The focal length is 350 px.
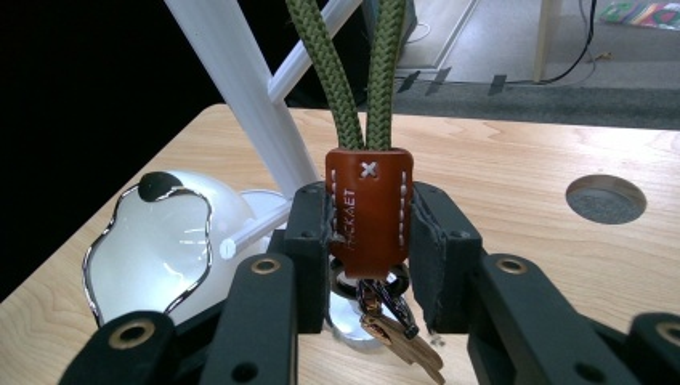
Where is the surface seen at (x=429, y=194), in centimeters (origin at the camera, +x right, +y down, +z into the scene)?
(2.3, 0.1, 9.0)

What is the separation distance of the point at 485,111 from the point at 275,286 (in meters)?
1.36

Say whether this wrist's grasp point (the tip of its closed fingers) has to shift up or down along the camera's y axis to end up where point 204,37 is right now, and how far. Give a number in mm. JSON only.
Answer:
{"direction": "up", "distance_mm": 57}

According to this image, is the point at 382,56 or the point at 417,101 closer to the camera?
the point at 382,56

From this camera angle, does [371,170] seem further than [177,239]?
No

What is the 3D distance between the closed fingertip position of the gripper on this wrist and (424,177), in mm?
234

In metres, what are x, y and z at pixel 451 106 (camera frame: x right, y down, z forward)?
(0.434, -0.331, 1.348)

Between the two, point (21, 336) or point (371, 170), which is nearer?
point (371, 170)

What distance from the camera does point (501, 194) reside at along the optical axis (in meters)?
0.29

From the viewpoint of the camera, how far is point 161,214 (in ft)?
0.95

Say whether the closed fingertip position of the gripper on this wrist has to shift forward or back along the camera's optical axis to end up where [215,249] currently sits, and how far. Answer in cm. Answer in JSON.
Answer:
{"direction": "forward", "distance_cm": 10.8}

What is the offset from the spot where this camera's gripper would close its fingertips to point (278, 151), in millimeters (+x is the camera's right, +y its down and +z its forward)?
(-34, -23, 30)

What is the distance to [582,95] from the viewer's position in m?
1.18

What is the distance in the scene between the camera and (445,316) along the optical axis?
7.6 centimetres

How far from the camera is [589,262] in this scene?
237 millimetres

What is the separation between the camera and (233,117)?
525mm

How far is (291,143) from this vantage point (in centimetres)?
14.3

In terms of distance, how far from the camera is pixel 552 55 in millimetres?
1363

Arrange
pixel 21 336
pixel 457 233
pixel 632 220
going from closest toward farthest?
pixel 457 233
pixel 632 220
pixel 21 336

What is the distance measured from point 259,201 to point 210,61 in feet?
0.83

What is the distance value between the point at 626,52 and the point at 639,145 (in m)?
1.33

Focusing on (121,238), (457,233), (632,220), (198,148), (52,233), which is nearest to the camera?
(457,233)

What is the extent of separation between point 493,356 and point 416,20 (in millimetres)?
2118

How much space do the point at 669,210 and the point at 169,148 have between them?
57.2 cm

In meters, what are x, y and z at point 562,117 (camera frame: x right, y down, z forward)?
(0.736, -0.245, 1.144)

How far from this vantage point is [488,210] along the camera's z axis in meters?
0.29

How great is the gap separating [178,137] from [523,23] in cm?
165.8
